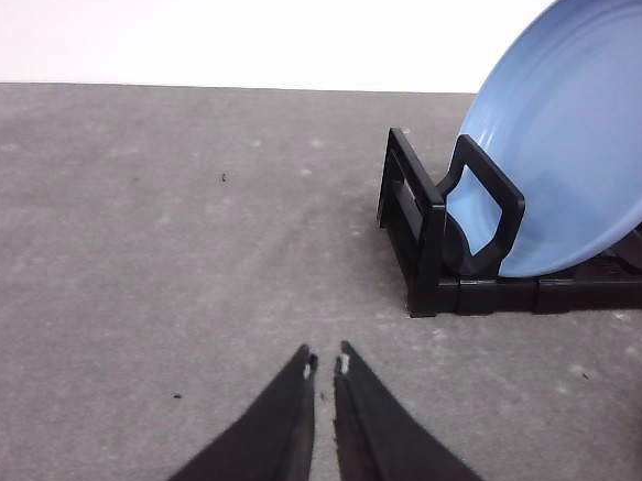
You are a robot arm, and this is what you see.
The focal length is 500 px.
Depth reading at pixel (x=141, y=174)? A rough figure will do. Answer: 458 millimetres
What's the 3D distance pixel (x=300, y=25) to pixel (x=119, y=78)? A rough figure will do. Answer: 252 millimetres
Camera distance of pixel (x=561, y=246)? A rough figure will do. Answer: 289 millimetres
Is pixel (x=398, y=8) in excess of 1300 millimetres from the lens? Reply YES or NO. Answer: NO
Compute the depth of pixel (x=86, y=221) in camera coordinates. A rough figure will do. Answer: 386 millimetres
